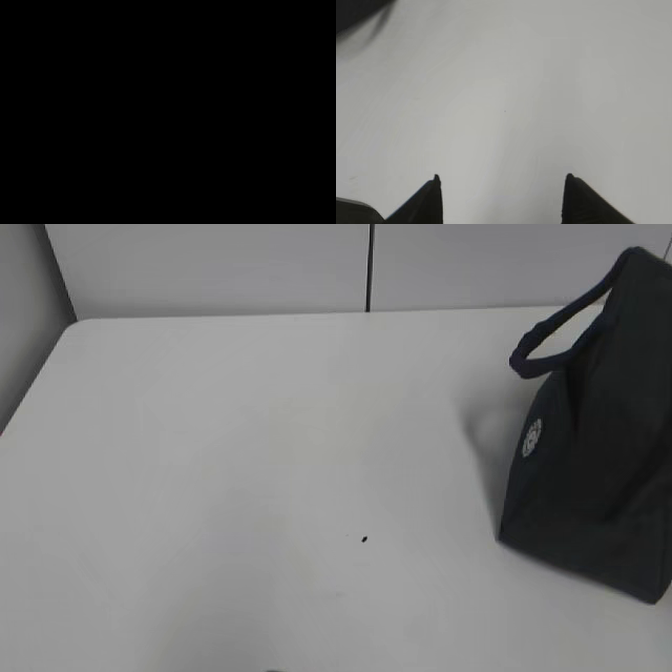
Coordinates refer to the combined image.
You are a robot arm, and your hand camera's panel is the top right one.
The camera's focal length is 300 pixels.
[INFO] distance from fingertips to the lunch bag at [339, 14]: 16in
